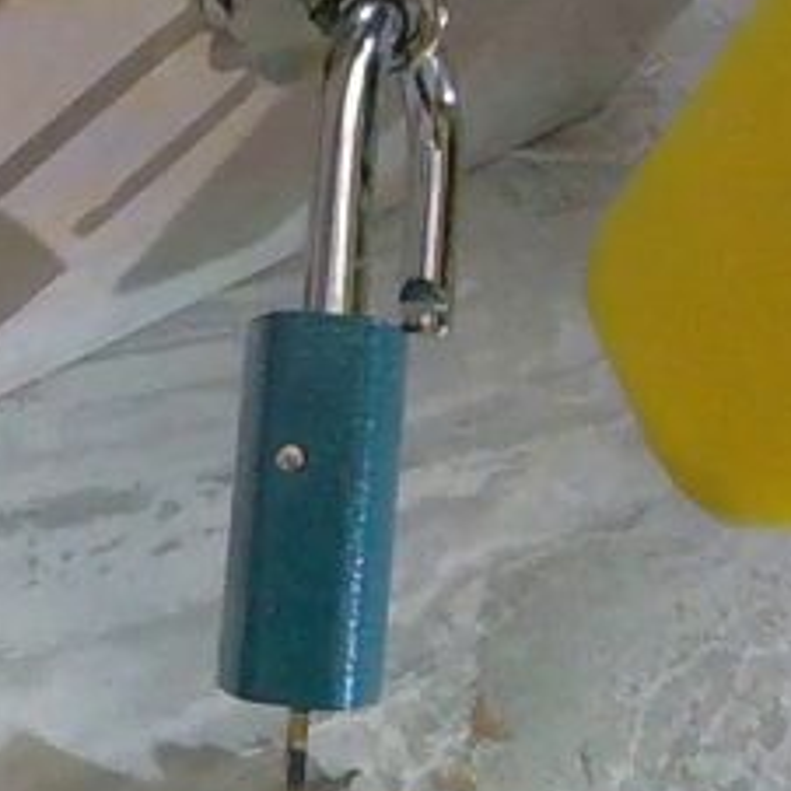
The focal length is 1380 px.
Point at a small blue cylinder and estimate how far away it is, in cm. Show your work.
Pixel: (327, 372)
Edge pixels: (297, 708), (331, 318)
Apparent size = √((331 − 297)² + (708 − 318)²) = 391 px
True size ≈ 2.4 cm
Depth = focal length × true size ÷ apparent size = 1380 × 2.4 ÷ 391 = 8.5 cm
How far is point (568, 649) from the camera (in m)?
0.142
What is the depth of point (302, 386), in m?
0.086
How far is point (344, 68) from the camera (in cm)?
8.8
